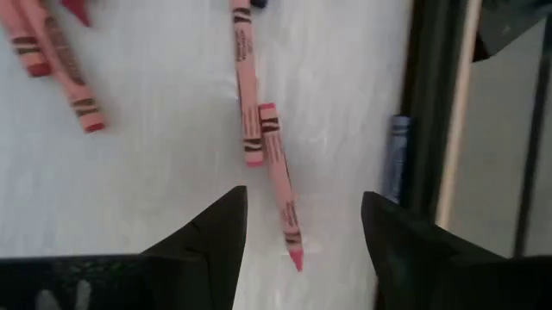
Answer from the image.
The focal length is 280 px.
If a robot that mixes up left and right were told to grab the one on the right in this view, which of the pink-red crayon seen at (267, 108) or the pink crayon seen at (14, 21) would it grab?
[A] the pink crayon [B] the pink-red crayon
A
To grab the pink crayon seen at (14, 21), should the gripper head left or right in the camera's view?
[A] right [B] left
B
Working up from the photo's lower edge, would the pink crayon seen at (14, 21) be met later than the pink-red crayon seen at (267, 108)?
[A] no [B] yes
B
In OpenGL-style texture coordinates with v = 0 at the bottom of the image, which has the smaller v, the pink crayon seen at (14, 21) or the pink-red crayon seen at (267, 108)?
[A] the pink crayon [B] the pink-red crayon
B
